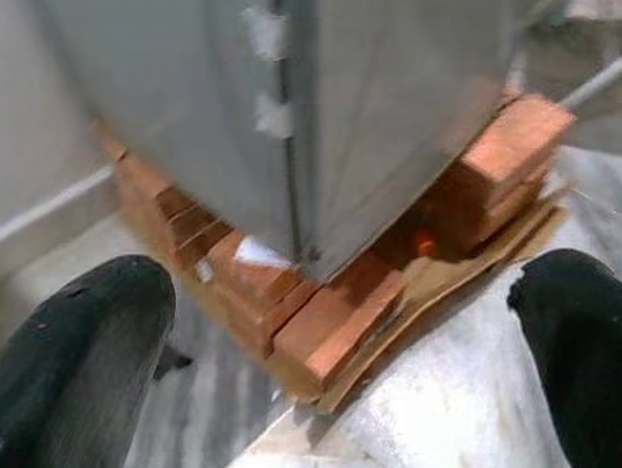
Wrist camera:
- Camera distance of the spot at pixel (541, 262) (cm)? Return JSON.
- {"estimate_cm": 9.8}
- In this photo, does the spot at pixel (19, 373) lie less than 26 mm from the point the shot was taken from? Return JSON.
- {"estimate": false}
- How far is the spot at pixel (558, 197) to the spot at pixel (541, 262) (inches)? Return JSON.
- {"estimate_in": 38.3}
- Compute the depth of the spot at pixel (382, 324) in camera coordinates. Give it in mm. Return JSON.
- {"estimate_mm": 825}
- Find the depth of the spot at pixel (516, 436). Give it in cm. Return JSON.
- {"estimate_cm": 76.0}
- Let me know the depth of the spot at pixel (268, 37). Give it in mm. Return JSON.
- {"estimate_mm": 410}
